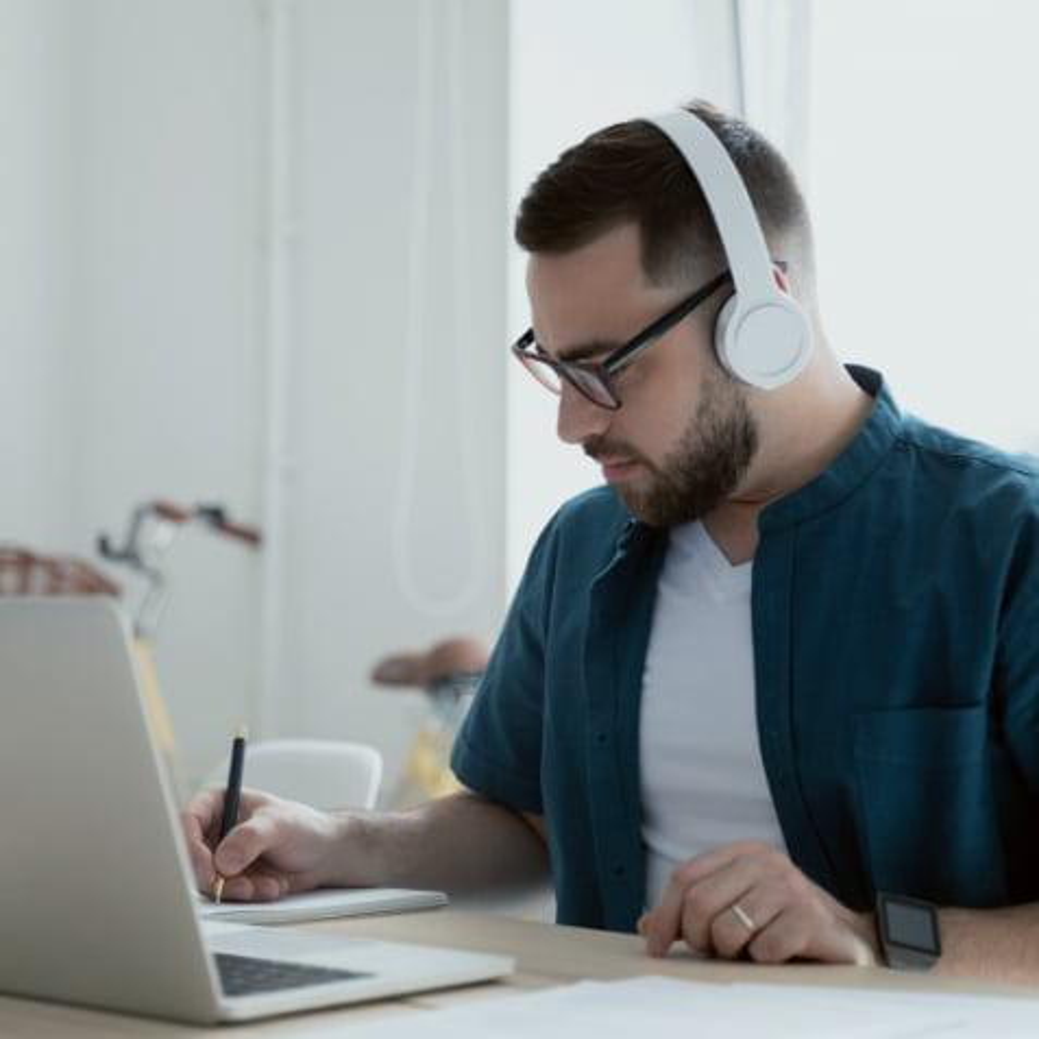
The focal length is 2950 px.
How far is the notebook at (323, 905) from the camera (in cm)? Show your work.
Edge pixels: (201, 916), (446, 894)
True size ~ 14.7 cm
Apparent size = sqrt((446 - 201)**2 + (916 - 894)**2) = 246 px
Depth = focal length * true size / apparent size = 2950 * 14.7 / 246 = 176.3 cm
